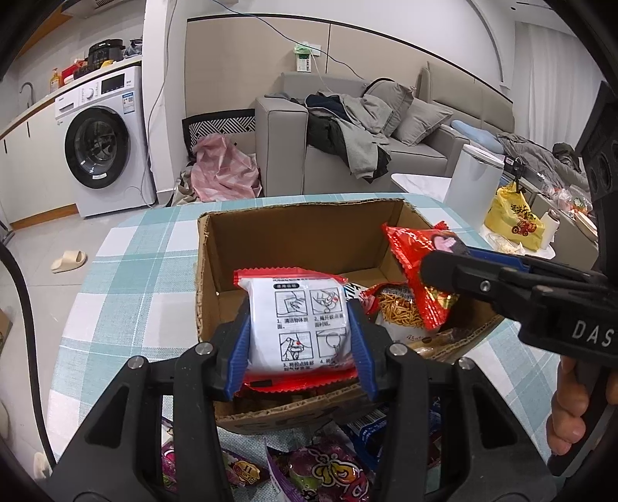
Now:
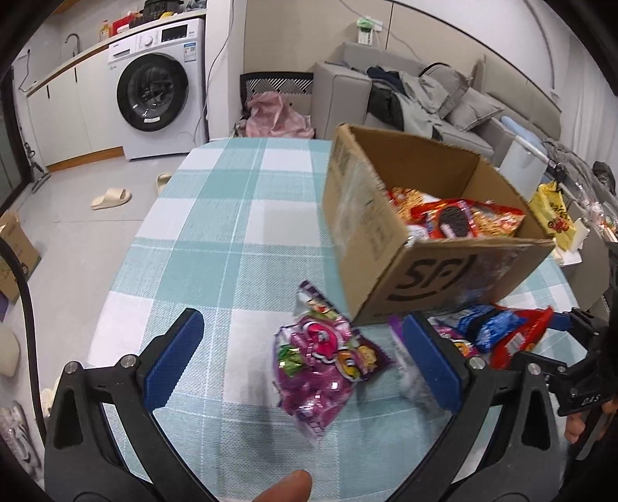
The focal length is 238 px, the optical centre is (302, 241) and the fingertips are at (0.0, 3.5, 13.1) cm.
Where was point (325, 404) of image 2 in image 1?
out of view
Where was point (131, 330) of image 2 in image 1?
[68, 427]
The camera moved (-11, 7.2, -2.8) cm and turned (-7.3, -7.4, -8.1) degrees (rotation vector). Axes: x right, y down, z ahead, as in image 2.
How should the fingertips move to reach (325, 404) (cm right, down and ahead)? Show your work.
In image 1: out of view, so can't triangulate
Depth: about 14.3 cm
Right of the camera: about 1.7 cm
Down from the camera: about 11.8 cm
From the fingertips = (right, down, depth) - fingertips = (1.7, 11.8, 14.3) - (0.0, 3.5, 13.1) = (1.7, 8.3, 1.2) cm
Would the fingertips close on that exact spot? no
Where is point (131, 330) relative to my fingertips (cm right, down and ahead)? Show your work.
In image 1: (68, 427)
Lens distortion: too large to triangulate
Depth: about 19.0 cm
Right of the camera: about -18.1 cm
Down from the camera: about 9.4 cm
From the fingertips = (right, down, depth) - fingertips = (-18.1, 9.4, 19.0) - (0.0, 3.5, 13.1) = (-18.1, 5.9, 5.9) cm
Would the fingertips close on that exact spot? no
